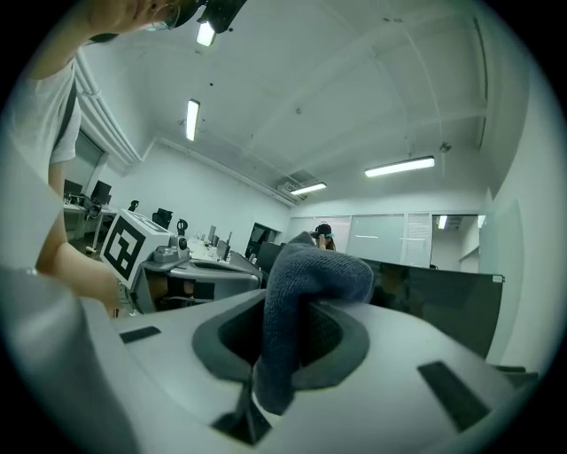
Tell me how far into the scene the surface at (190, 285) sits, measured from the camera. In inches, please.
Approximately 4.5 in.

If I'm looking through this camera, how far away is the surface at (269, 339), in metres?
The camera is 0.077 m from the surface at (269, 339).

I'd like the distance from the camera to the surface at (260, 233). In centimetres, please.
Approximately 490.4 cm.

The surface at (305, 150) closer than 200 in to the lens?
Yes.

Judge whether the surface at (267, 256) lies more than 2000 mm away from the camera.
No.

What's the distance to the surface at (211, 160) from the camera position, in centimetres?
Maybe 325.3 cm.

